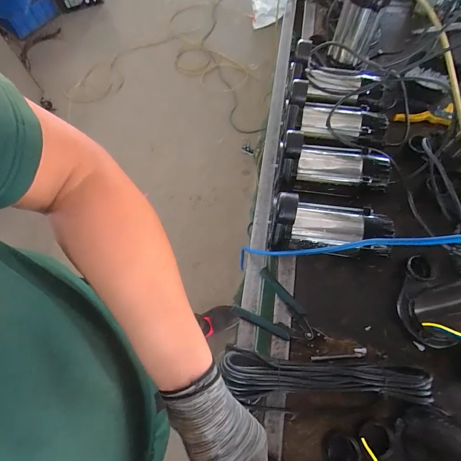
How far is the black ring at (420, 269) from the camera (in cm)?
57.4
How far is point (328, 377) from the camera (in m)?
0.48
